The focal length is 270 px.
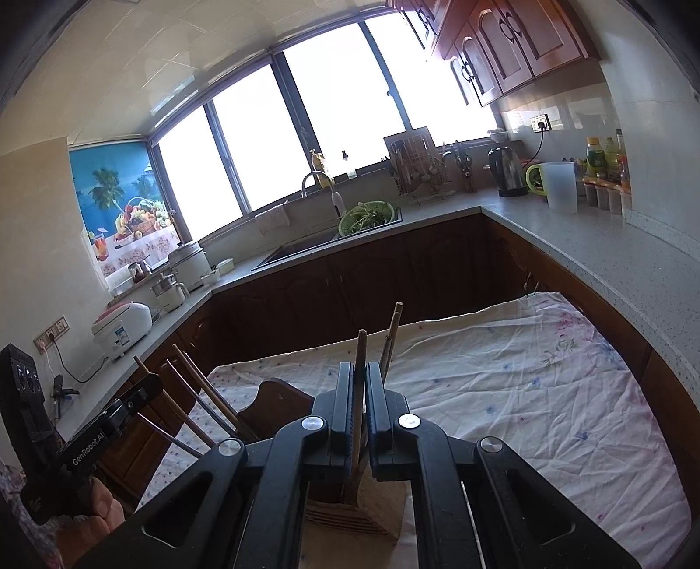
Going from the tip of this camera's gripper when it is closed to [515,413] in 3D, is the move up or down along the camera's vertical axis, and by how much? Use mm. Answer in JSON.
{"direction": "down", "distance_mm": 103}

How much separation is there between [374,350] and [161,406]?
102.7 centimetres

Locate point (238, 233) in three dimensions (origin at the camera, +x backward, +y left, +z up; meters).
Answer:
(-1.787, 0.850, 0.488)

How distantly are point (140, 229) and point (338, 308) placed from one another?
169.4cm

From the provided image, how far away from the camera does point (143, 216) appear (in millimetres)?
1559

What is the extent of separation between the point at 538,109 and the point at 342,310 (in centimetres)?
151.2

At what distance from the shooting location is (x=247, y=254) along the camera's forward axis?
183.8 cm

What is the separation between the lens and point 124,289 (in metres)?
1.233

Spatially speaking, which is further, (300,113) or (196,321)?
(300,113)

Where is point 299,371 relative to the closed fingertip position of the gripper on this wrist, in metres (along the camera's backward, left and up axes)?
(-0.371, 0.110, -0.100)

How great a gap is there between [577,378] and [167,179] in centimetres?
274.5

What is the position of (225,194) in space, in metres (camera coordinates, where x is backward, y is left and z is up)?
(-1.846, 1.029, 0.836)

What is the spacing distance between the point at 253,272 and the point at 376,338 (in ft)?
3.318

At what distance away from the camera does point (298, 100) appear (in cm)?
147.2

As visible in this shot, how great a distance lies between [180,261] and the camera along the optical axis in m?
1.497

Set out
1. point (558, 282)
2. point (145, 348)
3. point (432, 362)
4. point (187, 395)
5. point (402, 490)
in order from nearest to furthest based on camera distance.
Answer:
point (402, 490) < point (432, 362) < point (558, 282) < point (145, 348) < point (187, 395)

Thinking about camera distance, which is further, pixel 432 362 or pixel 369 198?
pixel 369 198

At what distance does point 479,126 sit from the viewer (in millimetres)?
1383

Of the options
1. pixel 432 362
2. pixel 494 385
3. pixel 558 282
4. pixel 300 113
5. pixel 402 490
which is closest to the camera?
pixel 402 490

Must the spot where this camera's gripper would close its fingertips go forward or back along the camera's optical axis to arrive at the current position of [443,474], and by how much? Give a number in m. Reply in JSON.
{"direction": "back", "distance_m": 0.073}

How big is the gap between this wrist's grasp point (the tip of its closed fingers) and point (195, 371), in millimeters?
187

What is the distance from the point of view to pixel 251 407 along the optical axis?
219mm

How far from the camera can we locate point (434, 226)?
1.066m

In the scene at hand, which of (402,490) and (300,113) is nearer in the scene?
(402,490)

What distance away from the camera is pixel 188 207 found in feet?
6.300

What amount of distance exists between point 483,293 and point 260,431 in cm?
118.1

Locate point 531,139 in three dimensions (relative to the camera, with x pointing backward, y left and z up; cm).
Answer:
(-110.1, -101.6, 92.9)
